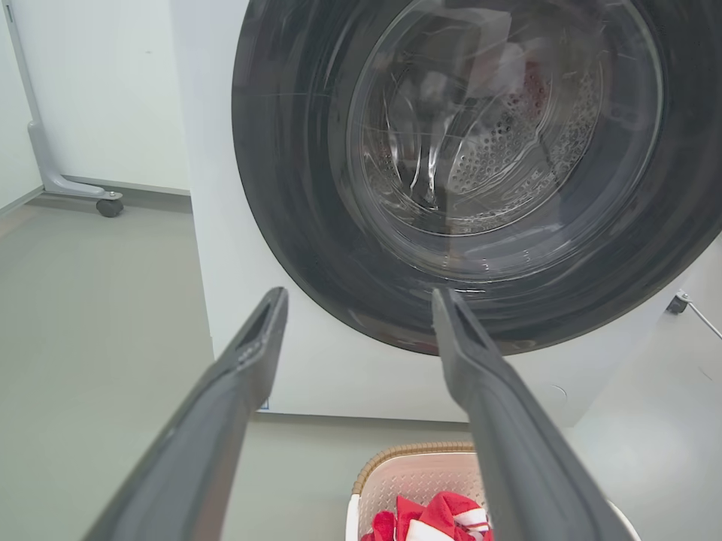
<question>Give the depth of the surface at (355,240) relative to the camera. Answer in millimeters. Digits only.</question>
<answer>415</answer>
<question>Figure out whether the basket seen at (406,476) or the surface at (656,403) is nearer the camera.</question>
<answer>basket seen at (406,476)</answer>
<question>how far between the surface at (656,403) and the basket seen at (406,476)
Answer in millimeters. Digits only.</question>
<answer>706</answer>
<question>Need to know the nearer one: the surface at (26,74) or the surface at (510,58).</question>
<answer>surface at (510,58)</answer>
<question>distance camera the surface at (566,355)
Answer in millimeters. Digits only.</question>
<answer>556</answer>
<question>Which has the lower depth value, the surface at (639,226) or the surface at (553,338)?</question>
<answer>surface at (639,226)</answer>
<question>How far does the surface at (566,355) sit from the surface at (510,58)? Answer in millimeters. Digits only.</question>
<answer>422</answer>
